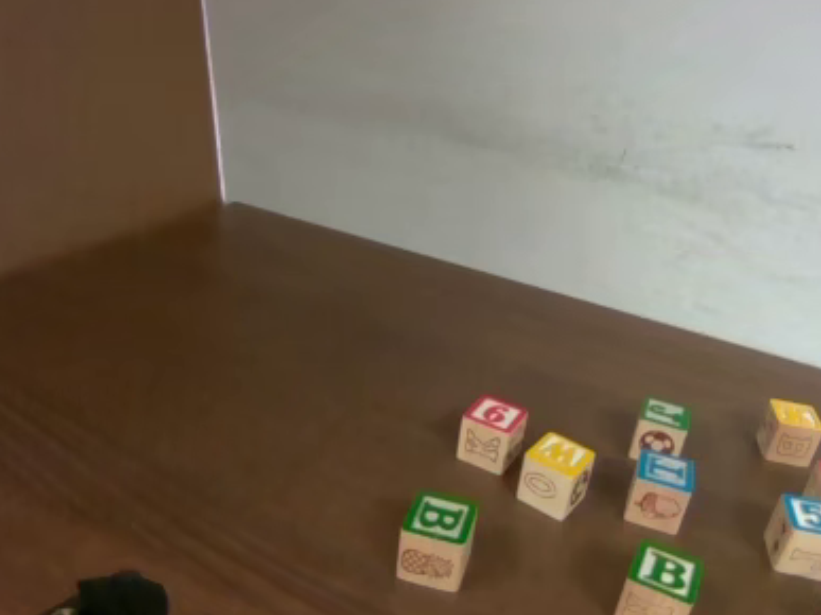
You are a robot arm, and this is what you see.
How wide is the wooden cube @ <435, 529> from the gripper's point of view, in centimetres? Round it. 3 cm.
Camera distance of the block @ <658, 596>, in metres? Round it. 0.30 m.
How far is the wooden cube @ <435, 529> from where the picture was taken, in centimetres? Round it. 31 cm.
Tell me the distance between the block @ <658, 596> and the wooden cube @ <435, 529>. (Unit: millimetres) 102 mm.
